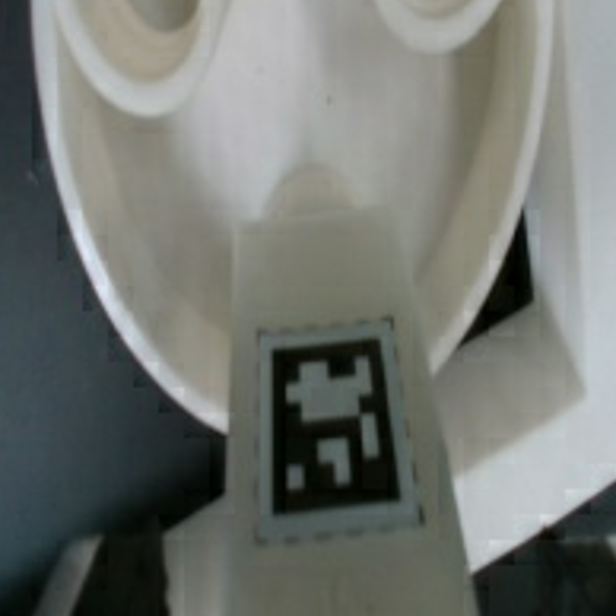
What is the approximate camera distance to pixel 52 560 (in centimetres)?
16.3

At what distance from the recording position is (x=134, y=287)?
0.375ft

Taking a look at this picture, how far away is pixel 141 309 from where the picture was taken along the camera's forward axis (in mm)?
114

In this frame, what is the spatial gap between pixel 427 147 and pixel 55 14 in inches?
3.29

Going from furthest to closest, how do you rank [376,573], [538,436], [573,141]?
[538,436] > [573,141] > [376,573]

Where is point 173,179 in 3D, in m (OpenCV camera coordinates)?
(-0.033, -0.018, 0.124)

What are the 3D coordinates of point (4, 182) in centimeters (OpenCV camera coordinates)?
(-7.8, -1.8, 13.0)

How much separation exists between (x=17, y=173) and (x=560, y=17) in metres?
0.129

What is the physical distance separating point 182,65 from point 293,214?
3.6 centimetres

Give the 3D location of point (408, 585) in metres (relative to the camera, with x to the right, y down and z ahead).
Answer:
(0.015, 0.023, 0.074)

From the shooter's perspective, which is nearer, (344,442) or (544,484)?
(344,442)

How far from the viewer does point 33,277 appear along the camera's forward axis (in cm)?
13.7

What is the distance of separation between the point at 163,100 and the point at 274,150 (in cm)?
3.0

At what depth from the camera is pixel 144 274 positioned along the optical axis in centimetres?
11.9

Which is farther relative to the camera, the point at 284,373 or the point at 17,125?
the point at 17,125

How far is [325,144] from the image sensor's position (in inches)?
4.89

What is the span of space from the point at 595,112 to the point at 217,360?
3.60 inches

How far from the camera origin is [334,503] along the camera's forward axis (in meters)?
0.080

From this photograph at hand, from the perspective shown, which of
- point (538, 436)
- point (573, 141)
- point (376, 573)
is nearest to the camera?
point (376, 573)

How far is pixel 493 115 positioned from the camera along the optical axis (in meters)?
0.120

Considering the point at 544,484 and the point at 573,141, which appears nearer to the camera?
the point at 573,141

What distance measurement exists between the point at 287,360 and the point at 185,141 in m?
0.048

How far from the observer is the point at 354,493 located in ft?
0.263
